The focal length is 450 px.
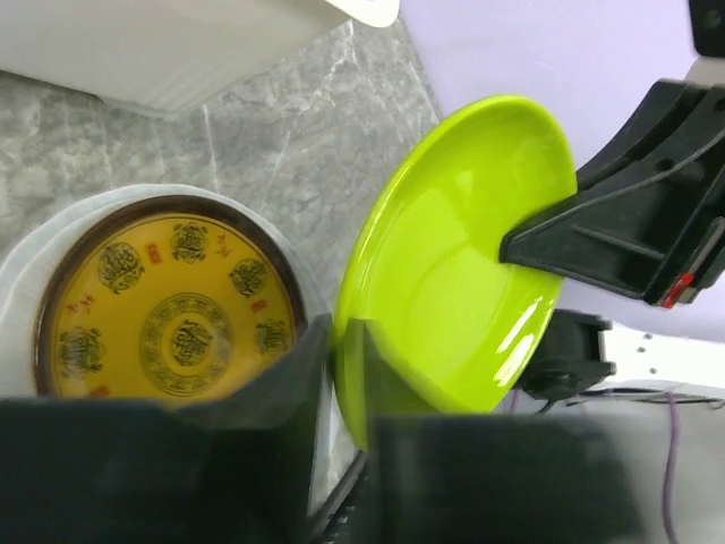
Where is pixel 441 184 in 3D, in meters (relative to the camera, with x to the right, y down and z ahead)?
(0.031, -0.035, 0.172)

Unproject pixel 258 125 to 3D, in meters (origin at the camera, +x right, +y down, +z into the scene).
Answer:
(-0.084, -0.124, 0.366)

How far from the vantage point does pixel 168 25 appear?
190 millimetres

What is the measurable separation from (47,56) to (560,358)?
1.469 ft

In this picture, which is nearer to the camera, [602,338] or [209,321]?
[209,321]

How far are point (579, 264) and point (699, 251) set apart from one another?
0.168 feet

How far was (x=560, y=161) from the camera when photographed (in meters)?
0.191

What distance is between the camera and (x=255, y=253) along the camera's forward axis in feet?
0.892

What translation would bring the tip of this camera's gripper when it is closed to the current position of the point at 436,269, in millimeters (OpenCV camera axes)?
(38, -20, 41)

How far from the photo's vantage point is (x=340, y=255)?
408mm

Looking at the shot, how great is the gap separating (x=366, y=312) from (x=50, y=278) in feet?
0.450

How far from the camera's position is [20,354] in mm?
173

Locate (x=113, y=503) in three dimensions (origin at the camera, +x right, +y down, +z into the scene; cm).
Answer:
(-2.5, 2.3, 4.5)

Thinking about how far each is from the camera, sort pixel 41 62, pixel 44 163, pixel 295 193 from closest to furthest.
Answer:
1. pixel 41 62
2. pixel 44 163
3. pixel 295 193

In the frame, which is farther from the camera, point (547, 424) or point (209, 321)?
point (209, 321)

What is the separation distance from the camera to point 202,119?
1.059 ft

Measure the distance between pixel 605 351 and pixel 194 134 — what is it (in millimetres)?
420

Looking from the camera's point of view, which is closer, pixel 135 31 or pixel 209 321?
pixel 135 31

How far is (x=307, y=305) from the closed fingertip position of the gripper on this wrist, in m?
0.149

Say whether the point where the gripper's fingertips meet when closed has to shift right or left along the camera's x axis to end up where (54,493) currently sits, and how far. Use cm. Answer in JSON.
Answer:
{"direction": "left", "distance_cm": 2.0}

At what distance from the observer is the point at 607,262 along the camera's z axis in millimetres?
221

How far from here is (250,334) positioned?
0.886 ft

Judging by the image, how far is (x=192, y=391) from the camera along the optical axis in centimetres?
8.3

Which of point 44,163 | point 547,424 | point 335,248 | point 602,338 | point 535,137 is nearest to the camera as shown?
point 547,424

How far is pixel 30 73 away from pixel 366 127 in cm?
32.9

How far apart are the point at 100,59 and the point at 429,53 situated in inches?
22.02

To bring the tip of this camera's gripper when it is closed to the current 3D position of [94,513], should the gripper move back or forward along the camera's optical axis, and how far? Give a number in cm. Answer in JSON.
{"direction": "back", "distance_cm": 10.8}
